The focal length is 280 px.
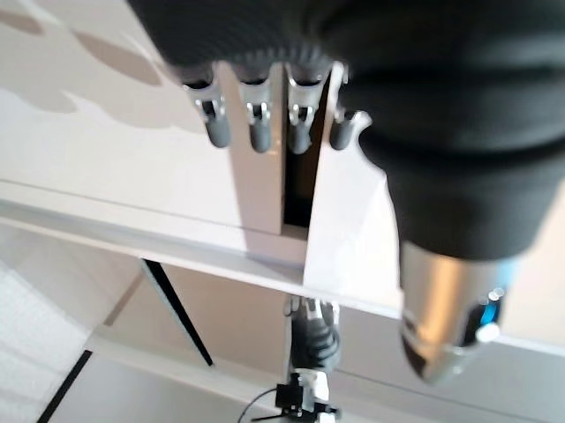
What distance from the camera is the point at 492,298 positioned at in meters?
0.068

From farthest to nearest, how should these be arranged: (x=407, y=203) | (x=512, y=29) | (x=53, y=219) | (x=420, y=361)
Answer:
(x=53, y=219), (x=420, y=361), (x=407, y=203), (x=512, y=29)

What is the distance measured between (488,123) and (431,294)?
0.142 feet

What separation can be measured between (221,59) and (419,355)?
105 mm

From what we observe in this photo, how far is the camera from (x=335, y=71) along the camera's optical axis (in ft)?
0.514

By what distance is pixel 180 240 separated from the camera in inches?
12.89

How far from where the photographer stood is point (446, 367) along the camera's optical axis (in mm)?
86

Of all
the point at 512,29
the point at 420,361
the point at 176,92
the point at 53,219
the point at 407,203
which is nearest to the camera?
the point at 512,29

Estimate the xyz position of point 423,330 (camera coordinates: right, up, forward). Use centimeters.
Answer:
(3.9, -3.0, 8.0)

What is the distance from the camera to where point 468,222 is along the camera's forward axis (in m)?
0.055

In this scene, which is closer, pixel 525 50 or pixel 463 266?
pixel 525 50

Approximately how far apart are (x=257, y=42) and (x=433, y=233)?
0.195ft

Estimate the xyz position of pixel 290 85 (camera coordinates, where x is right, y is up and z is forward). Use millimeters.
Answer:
(1, 69, 135)

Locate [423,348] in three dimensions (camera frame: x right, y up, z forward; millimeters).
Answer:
(41, -37, 85)

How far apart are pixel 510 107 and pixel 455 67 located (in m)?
0.010

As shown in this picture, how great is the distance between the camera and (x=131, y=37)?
190 millimetres

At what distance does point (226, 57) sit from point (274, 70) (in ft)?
0.377

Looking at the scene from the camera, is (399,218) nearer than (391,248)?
Yes

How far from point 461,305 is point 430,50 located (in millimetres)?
58

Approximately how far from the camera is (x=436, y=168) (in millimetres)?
52

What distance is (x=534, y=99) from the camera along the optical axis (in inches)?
1.64

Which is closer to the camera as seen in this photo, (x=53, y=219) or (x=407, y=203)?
(x=407, y=203)

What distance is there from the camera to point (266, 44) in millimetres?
64
